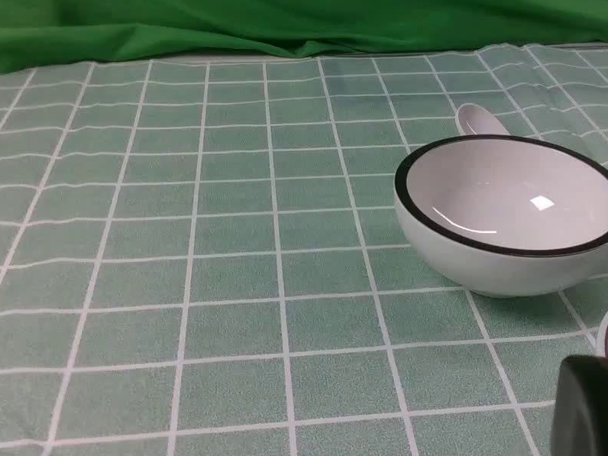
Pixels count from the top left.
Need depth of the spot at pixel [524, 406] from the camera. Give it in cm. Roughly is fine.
About 29 cm.
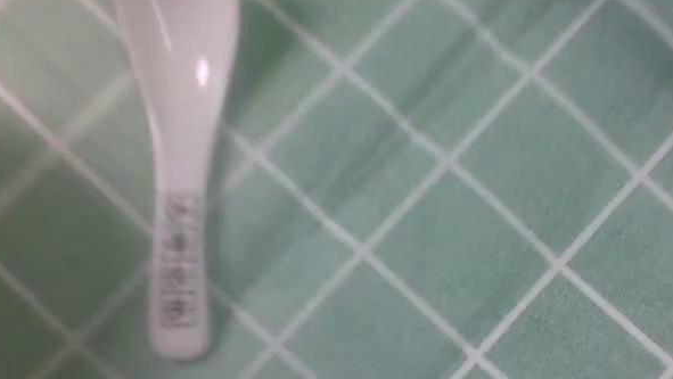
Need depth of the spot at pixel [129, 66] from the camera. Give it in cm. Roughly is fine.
About 34 cm.
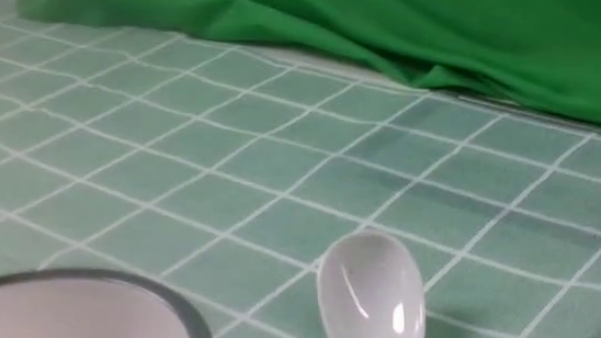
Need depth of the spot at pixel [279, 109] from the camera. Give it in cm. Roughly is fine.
About 53 cm.
